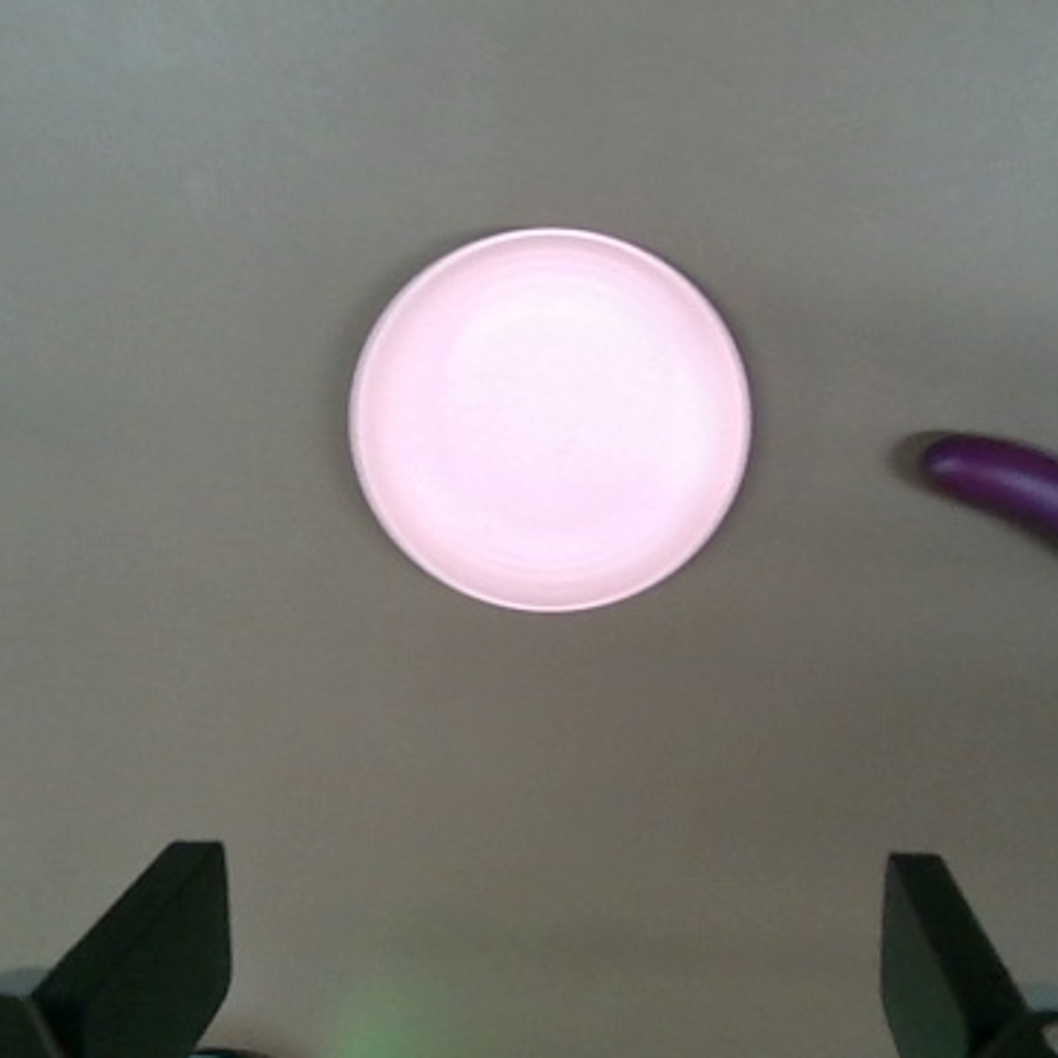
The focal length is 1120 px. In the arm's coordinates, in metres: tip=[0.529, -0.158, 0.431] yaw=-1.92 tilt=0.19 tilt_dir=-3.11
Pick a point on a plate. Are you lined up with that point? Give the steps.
Plate: at (553, 415)
Going straight down, the gripper lands at: (545, 400)
Gap right in the image ~ 0.004 m
Gap up in the image ~ -0.008 m
Image right, in the arm's axes = (cos(yaw), sin(yaw)) = (cos(-1.92), sin(-1.92)) = (-0.342, -0.940)
Image up, in the arm's axes = (-sin(yaw), cos(yaw)) = (0.940, -0.342)
Move = gap right * image right + gap up * image up = 0.004 * (-0.342, -0.940) + (-0.008) * (0.940, -0.342) = (-0.009, -0.001) m
Goal = tip + move = (0.529, -0.158) + (-0.009, -0.001) = (0.520, -0.159) m
Length of the move = sqrt((-0.009)**2 + (-0.001)**2) = 0.009 m
Lined up (within 0.02 m)? 0.009 < 0.02, so yes
